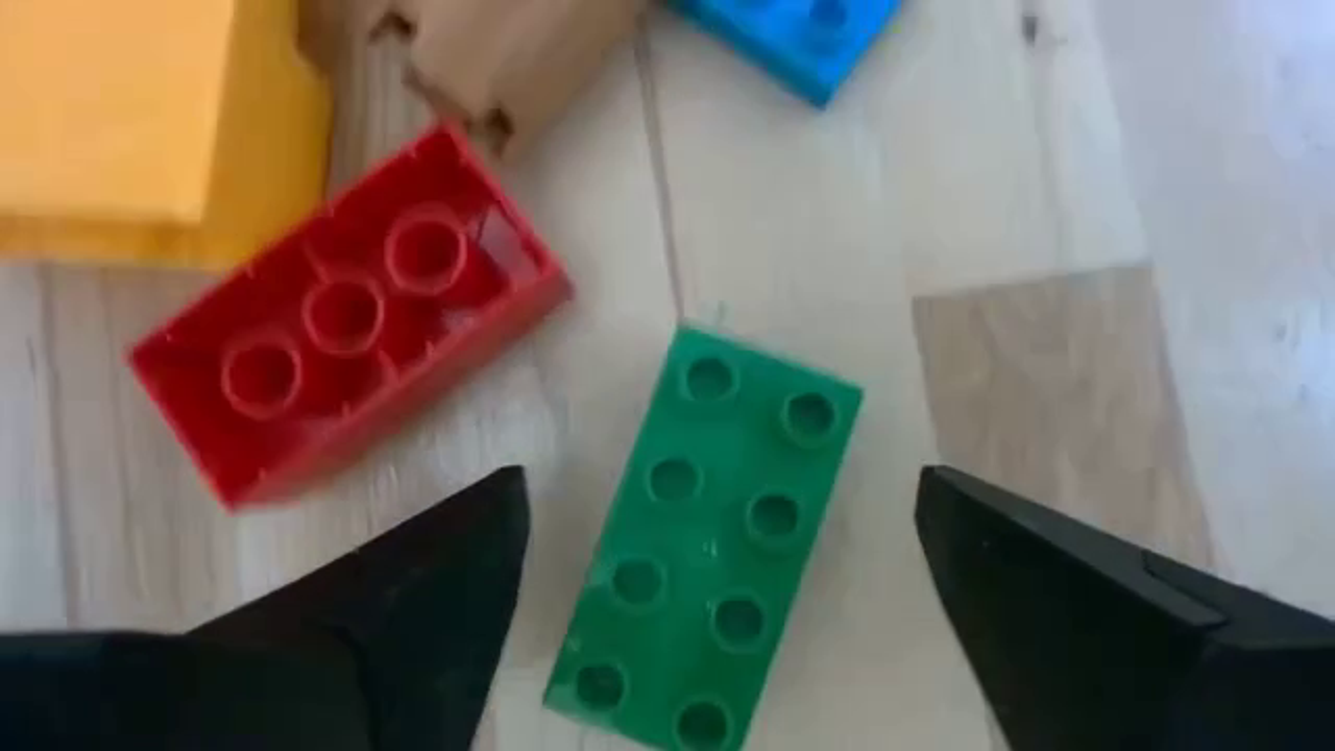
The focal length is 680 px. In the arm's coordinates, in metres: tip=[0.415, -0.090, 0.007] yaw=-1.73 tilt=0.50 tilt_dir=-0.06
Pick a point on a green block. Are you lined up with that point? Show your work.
Green block: pixel (716, 514)
Where the gripper would land: (734, 500)
Error right in the picture: about -0.003 m
Error up in the picture: about -0.001 m
Picture right, in the arm's axes = (cos(yaw), sin(yaw)) = (cos(-1.73), sin(-1.73)) = (-0.159, -0.987)
Picture up, in the arm's axes = (-sin(yaw), cos(yaw)) = (0.987, -0.159)
Move = error right * picture right + error up * picture up = -0.003 * (-0.159, -0.987) + (-0.001) * (0.987, -0.159) = (-0.001, 0.003) m
Goal = tip + move = (0.415, -0.090) + (-0.001, 0.003) = (0.414, -0.087) m
Distance to move = sqrt((-0.001)^2 + 0.003^2) = 0.003 m
Lined up (within 0.02 m)? 0.003 < 0.02, so yes
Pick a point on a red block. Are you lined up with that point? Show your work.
Red block: pixel (414, 278)
Where the gripper would land: (734, 500)
Error right in the picture: about -0.050 m
Error up in the picture: about 0.035 m
Picture right, in the arm's axes = (cos(yaw), sin(yaw)) = (cos(-1.73), sin(-1.73)) = (-0.159, -0.987)
Picture up, in the arm's axes = (-sin(yaw), cos(yaw)) = (0.987, -0.159)
Move = error right * picture right + error up * picture up = -0.050 * (-0.159, -0.987) + 0.035 * (0.987, -0.159) = (0.042, 0.044) m
Goal = tip + move = (0.415, -0.090) + (0.042, 0.044) = (0.457, -0.046) m
Distance to move = sqrt(0.042^2 + 0.044^2) = 0.061 m
Lined up (within 0.02 m)? 0.061 >= 0.02, so no
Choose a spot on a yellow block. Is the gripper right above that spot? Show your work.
Yellow block: pixel (163, 94)
Where the gripper would land: (734, 500)
Error right in the picture: about -0.083 m
Error up in the picture: about 0.060 m
Picture right, in the arm's axes = (cos(yaw), sin(yaw)) = (cos(-1.73), sin(-1.73)) = (-0.159, -0.987)
Picture up, in the arm's axes = (-sin(yaw), cos(yaw)) = (0.987, -0.159)
Move = error right * picture right + error up * picture up = -0.083 * (-0.159, -0.987) + 0.060 * (0.987, -0.159) = (0.072, 0.072) m
Goal = tip + move = (0.415, -0.090) + (0.072, 0.072) = (0.487, -0.018) m
Distance to move = sqrt(0.072^2 + 0.072^2) = 0.102 m
Lined up (within 0.02 m)? 0.102 >= 0.02, so no
